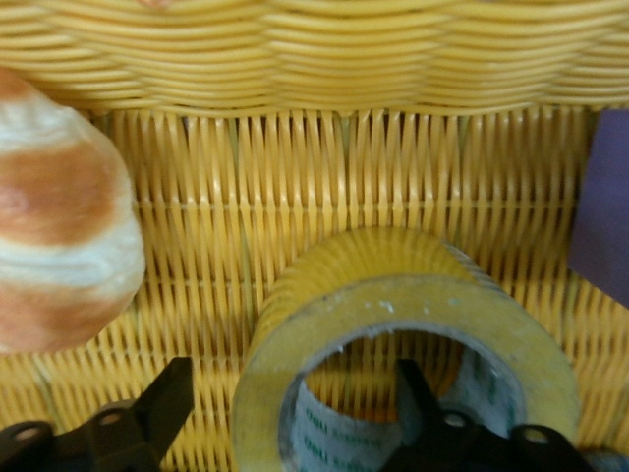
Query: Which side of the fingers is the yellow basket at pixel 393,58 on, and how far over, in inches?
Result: 1.2 inches to the right.
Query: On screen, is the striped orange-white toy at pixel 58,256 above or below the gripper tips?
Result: Above.
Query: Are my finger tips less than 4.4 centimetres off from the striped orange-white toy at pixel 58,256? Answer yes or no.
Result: no
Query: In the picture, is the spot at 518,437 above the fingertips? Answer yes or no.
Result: No.
